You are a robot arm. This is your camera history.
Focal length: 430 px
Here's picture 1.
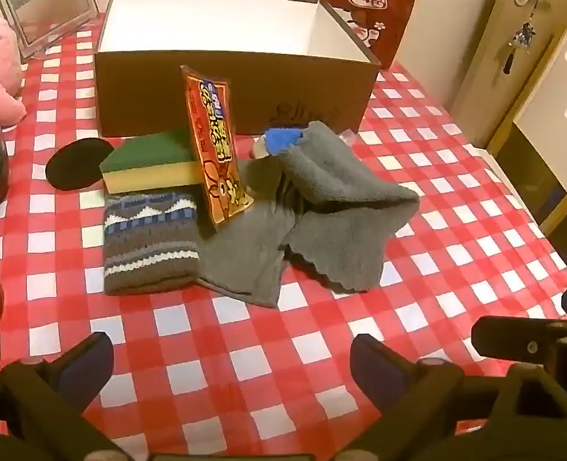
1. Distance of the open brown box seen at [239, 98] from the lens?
The open brown box seen at [239, 98] sits about 48.9 centimetres away.
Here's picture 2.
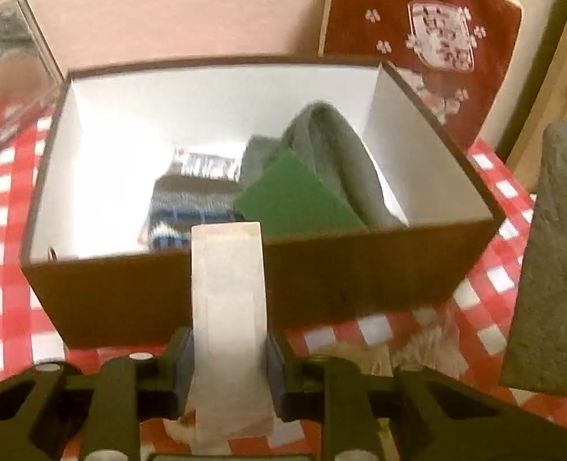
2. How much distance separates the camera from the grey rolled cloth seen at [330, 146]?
Around 39.7 centimetres.
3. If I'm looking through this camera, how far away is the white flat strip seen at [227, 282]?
The depth is 15.8 centimetres.
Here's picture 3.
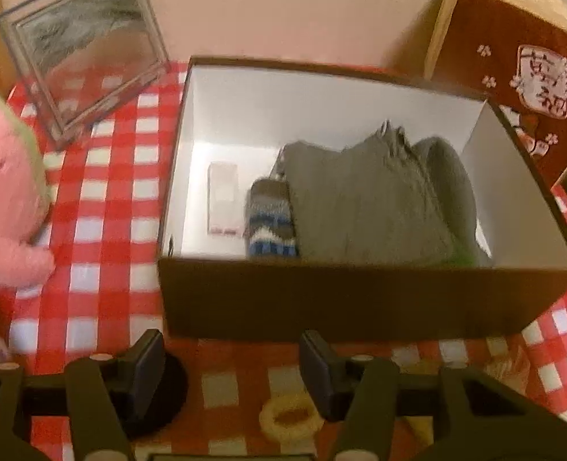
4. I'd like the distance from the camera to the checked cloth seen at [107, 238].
The camera is 37.9 centimetres from the checked cloth seen at [107, 238].
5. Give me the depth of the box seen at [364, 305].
I'd say 29.7 centimetres.
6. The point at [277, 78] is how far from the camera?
Around 41.5 centimetres.
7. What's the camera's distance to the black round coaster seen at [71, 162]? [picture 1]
43.9 centimetres, roughly.
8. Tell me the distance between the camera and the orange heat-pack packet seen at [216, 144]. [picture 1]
39.4 centimetres, roughly.
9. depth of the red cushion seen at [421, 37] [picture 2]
It's about 44.4 centimetres away.
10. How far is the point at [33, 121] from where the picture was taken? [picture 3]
Its depth is about 46.7 centimetres.
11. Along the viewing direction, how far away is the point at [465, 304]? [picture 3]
30.8 centimetres, roughly.
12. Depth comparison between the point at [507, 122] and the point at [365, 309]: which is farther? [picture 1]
It would be the point at [507, 122].
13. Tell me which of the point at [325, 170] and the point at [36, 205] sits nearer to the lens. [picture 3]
The point at [36, 205] sits closer.
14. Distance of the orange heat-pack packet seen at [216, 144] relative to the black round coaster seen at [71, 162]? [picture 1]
~18.2 centimetres
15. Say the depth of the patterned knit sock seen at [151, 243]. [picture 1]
Estimated at 35.8 centimetres.
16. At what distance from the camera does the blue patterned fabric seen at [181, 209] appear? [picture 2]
Looks like 37.5 centimetres.
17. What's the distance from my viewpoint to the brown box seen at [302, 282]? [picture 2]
Close to 28.9 centimetres.
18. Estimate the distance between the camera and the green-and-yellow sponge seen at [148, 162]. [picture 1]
Approximately 37.6 centimetres.
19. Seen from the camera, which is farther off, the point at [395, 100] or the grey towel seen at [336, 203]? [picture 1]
It's the point at [395, 100].
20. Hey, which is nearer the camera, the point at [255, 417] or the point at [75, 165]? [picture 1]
The point at [255, 417].
